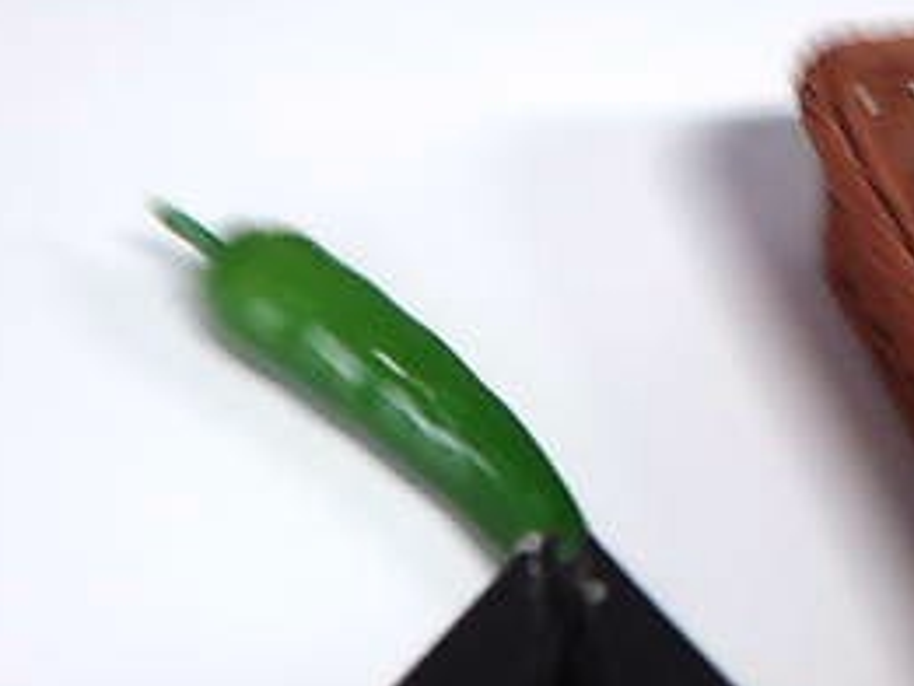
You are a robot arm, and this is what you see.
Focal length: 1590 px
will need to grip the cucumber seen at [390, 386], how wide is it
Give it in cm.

About 3.1 centimetres

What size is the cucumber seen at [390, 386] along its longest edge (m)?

About 0.131 metres

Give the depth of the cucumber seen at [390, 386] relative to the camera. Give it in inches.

About 14.5 inches

